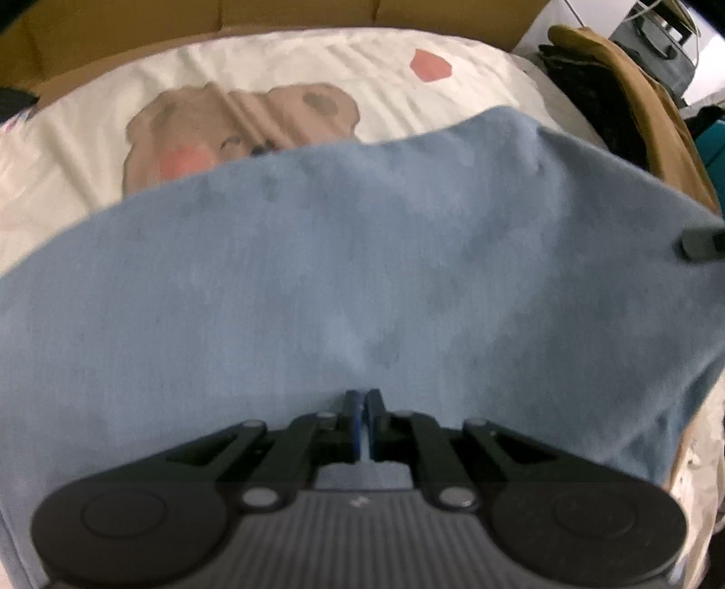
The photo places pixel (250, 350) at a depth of 0.158 meters.
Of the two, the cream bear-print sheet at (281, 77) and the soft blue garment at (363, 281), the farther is the cream bear-print sheet.
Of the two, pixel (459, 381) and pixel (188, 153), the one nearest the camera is pixel (459, 381).
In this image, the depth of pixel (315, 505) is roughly 0.061 meters.
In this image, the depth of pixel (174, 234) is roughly 0.170 meters.
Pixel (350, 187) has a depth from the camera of 0.196 meters.
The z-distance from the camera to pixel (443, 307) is 0.184 meters.
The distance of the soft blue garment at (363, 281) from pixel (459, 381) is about 0.074 meters.
